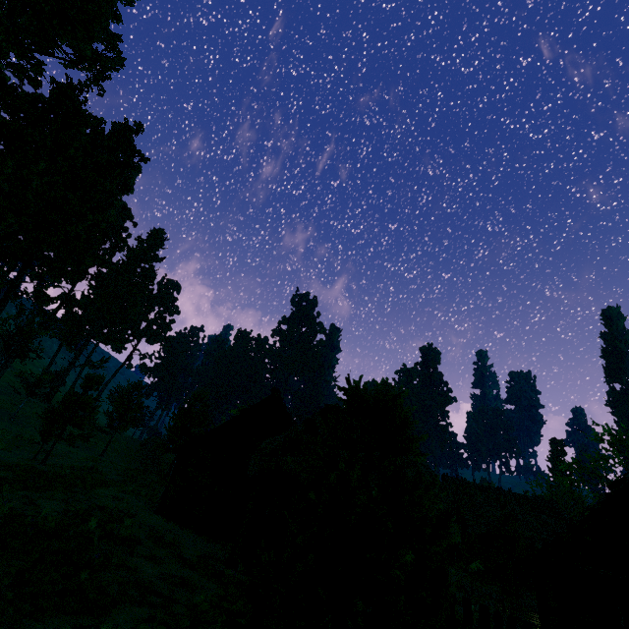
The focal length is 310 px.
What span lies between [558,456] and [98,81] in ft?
287

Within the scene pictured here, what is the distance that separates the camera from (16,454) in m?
22.7

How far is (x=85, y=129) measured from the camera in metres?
25.5

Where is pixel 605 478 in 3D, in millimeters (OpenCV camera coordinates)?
(29911, 16796, 32281)

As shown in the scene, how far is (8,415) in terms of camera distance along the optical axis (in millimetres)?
32125

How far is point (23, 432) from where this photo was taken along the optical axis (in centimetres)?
2933

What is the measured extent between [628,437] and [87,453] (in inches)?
2234

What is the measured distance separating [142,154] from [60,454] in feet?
98.5

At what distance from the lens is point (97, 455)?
3488 centimetres

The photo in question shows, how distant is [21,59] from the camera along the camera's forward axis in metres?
20.9

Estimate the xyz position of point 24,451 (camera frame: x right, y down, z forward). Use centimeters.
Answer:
(-2340, 1105, 2534)

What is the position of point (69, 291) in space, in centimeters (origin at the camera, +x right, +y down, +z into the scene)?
(-3494, -329, 4481)

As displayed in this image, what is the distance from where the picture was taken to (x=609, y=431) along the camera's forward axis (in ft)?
105

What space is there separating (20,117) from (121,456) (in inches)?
1582

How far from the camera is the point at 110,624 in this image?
479 centimetres

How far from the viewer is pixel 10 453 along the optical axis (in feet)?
73.4
